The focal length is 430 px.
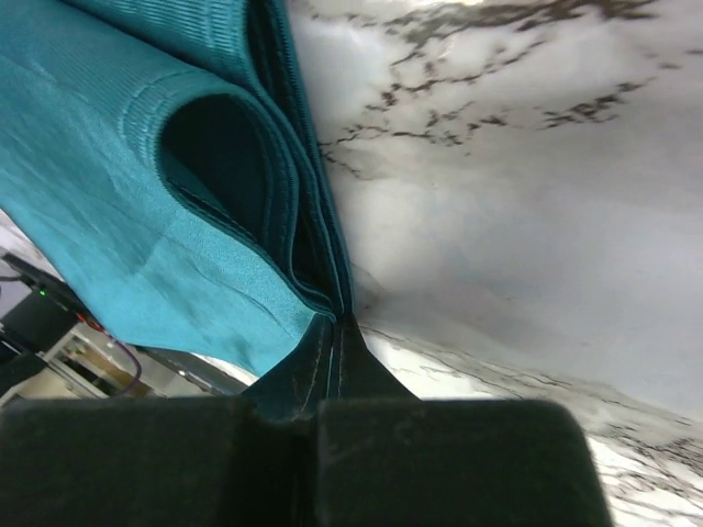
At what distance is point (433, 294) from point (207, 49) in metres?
0.078

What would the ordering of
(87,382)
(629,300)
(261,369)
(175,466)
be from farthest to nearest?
(87,382)
(261,369)
(629,300)
(175,466)

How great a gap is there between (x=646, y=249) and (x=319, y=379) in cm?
6.5

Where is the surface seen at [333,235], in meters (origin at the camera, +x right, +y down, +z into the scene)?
(-0.006, -0.008, 0.114)

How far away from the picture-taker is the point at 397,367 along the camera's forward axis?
0.167m

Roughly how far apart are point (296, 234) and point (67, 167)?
119 millimetres

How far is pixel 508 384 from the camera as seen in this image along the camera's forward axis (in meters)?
0.133

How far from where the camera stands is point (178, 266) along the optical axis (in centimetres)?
19.4

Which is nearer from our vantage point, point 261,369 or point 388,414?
point 388,414

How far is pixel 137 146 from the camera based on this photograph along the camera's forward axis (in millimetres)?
91

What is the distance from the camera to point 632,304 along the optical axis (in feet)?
0.273

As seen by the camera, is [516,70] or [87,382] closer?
[516,70]

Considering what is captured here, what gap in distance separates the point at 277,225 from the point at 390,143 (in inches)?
1.70

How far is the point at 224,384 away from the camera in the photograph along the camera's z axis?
1.376 ft

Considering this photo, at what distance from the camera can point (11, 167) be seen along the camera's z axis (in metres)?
0.216

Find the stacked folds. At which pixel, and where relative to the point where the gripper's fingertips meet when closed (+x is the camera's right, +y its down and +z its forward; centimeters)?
(276,210), offset (-1.4, -3.4, -3.8)

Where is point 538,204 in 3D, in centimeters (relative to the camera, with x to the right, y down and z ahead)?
(3.3, -1.1, 7.7)

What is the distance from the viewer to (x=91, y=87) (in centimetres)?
9.4
